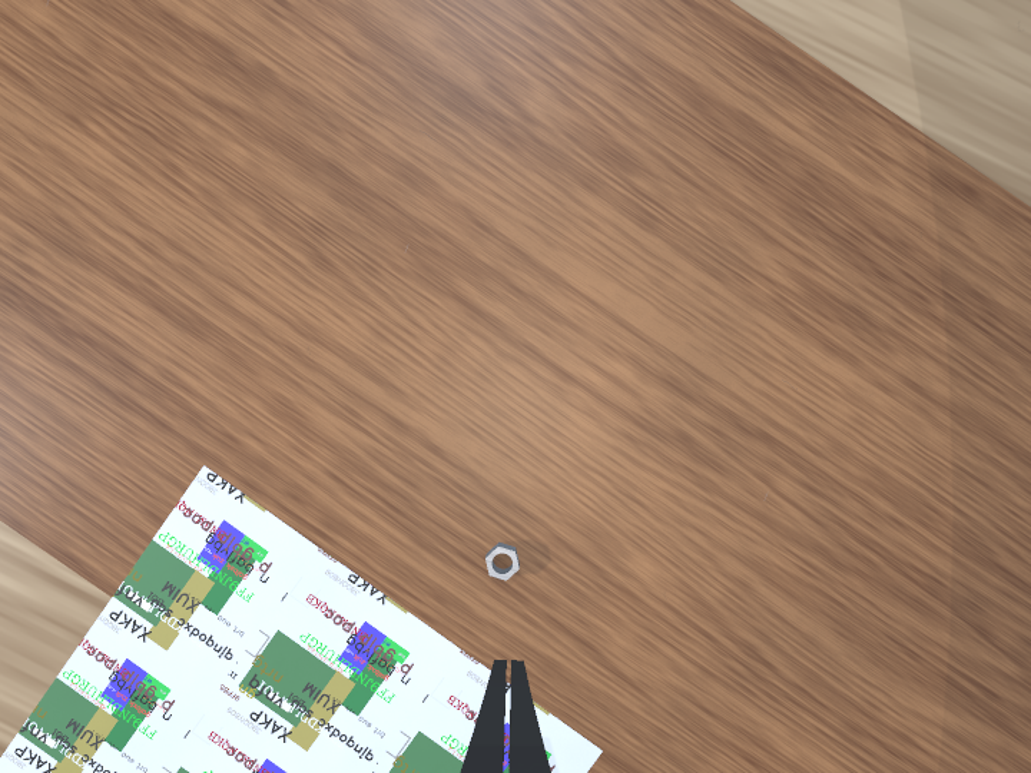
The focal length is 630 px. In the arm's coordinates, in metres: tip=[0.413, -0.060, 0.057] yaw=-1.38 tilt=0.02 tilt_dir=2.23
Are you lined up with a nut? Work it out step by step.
Nut: pixel (497, 570)
Where the gripper would land: (518, 538)
Error right in the image ≈ -0.009 m
Error up in the image ≈ -0.013 m
Image right, in the arm's axes = (cos(yaw), sin(yaw)) = (cos(-1.38), sin(-1.38)) = (0.190, -0.982)
Image up, in the arm's axes = (-sin(yaw), cos(yaw)) = (0.982, 0.190)
Move = error right × image right + error up × image up = -0.009 × (0.190, -0.982) + (-0.013) × (0.982, 0.190) = (-0.014, 0.006) m
Goal = tip + move = (0.413, -0.060) + (-0.014, 0.006) = (0.399, -0.054) m
Distance to move = √((-0.014)² + 0.006²) = 0.015 m
Lined up (within 0.02 m)? 0.015 < 0.02, so yes
